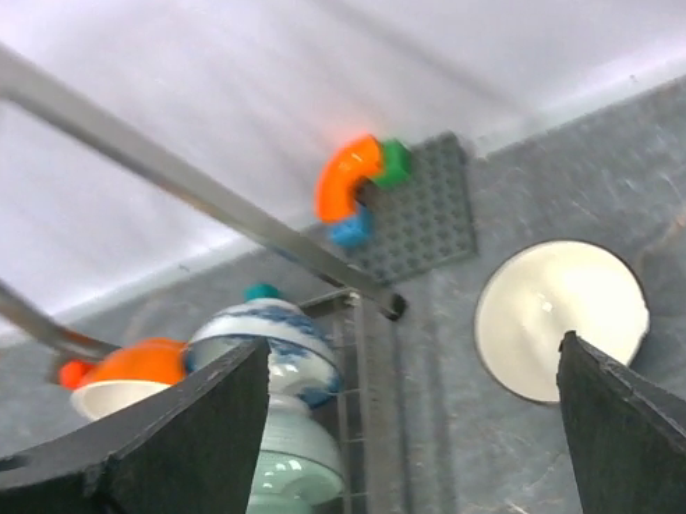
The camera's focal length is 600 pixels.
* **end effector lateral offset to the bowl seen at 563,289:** 10.0 cm right
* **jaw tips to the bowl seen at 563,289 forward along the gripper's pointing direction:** 17.5 cm
